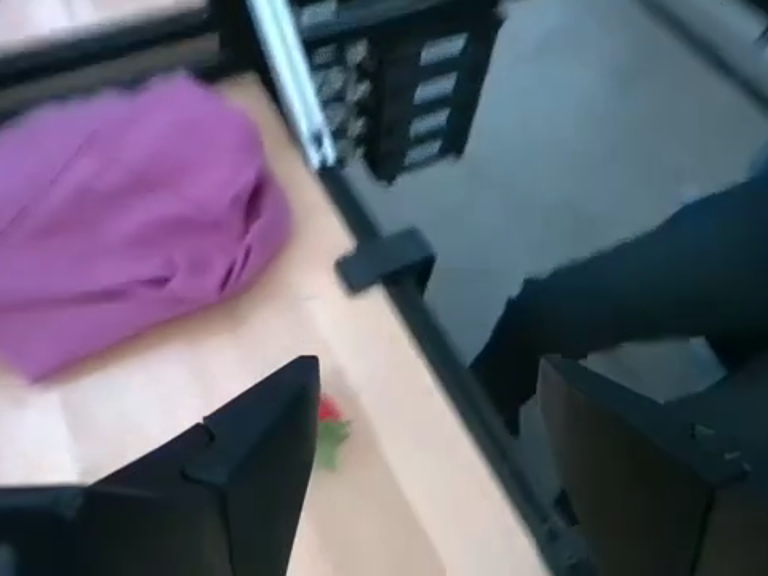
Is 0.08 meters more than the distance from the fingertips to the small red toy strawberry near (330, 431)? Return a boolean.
False
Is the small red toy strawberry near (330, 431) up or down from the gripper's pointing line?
Down
